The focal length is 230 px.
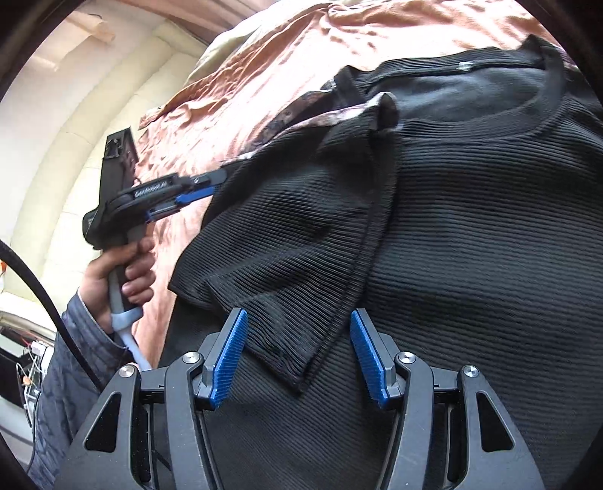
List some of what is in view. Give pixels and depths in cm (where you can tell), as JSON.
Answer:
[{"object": "folded-in sleeve", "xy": [286, 264], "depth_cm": 14.2}, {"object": "dark patterned sleeve", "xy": [63, 377]}]

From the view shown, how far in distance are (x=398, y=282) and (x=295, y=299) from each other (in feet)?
0.193

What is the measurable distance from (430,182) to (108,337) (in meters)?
0.302

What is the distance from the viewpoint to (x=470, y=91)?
89 millimetres

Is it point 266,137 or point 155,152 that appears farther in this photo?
point 155,152

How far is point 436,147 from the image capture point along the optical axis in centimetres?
10.1

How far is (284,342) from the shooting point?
124 mm

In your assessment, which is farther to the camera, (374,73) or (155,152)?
(155,152)

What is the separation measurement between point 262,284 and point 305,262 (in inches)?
1.35

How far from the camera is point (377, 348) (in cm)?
8.3

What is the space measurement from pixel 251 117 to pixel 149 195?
0.186 meters

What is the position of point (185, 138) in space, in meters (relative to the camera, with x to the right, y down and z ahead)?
(-0.308, -0.318, 0.521)

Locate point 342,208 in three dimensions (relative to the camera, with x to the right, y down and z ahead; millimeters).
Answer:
(24, -28, 130)

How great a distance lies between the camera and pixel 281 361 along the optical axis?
0.398 feet

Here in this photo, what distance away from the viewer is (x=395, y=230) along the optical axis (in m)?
0.112

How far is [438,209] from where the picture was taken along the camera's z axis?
0.099 m

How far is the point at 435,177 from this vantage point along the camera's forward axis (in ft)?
0.327

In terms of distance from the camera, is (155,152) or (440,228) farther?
(155,152)
